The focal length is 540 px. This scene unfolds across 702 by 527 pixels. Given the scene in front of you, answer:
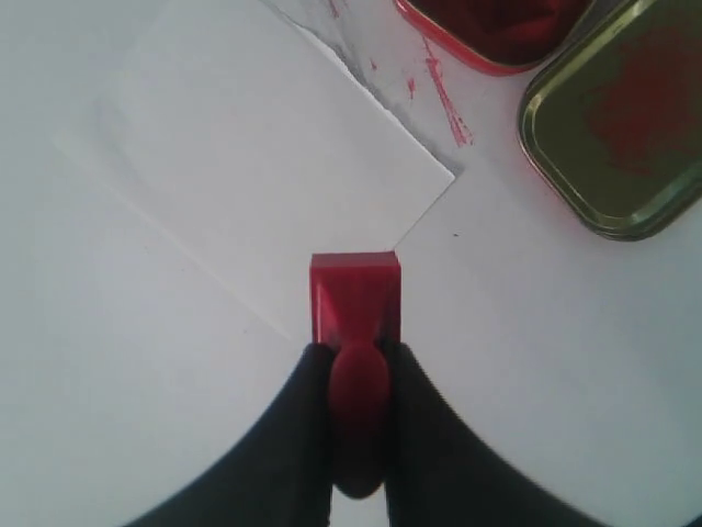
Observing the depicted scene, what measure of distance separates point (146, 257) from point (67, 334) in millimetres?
49

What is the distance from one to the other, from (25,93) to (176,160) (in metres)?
0.070

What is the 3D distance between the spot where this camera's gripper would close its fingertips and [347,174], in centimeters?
13.3

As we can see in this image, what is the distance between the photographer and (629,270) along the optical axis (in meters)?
0.241

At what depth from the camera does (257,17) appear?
9.20 inches

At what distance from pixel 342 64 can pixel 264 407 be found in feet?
0.511

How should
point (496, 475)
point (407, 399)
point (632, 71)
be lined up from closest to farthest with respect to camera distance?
point (496, 475)
point (407, 399)
point (632, 71)

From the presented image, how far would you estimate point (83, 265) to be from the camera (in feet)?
0.784

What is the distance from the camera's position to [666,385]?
245mm

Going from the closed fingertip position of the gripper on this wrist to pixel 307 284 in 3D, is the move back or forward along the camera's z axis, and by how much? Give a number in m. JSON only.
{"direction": "forward", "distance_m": 0.120}

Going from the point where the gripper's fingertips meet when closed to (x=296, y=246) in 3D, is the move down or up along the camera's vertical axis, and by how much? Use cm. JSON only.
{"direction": "up", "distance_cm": 2.9}

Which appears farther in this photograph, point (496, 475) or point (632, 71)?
point (632, 71)

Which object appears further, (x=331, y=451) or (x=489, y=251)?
(x=489, y=251)

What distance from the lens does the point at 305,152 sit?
0.237 meters

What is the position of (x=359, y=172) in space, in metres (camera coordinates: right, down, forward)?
(0.004, -0.029, 0.238)

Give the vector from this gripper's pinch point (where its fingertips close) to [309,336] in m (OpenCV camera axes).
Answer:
(-0.020, 0.012, 0.122)

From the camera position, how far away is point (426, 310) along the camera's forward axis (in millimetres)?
241

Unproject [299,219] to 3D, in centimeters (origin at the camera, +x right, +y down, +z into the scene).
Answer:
(-2.2, -0.9, 23.9)

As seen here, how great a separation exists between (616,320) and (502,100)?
110 mm

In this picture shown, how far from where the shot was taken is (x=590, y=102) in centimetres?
23.6

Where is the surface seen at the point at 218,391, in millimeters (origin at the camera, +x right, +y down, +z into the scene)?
(-59, 68, 243)

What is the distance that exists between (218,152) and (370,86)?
72mm

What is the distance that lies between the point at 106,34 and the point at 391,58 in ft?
0.402

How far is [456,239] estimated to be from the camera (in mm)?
240

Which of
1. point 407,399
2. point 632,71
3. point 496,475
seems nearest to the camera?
point 496,475

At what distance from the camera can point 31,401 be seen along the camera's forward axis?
0.242 metres

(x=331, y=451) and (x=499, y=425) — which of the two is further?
(x=499, y=425)
